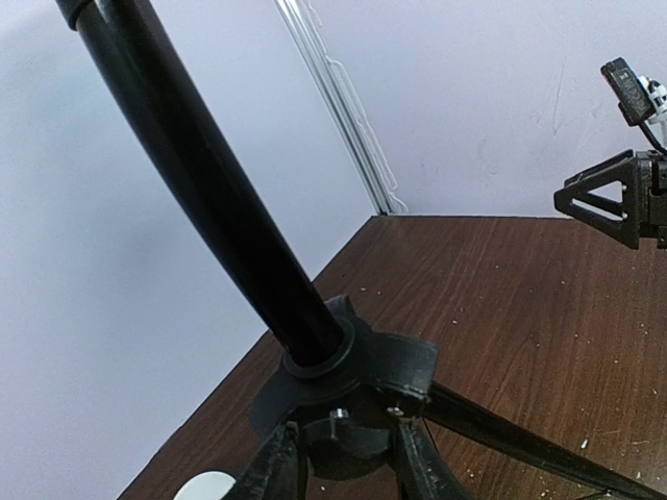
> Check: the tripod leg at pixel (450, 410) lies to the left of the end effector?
nope
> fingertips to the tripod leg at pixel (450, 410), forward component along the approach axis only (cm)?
~1.1 cm
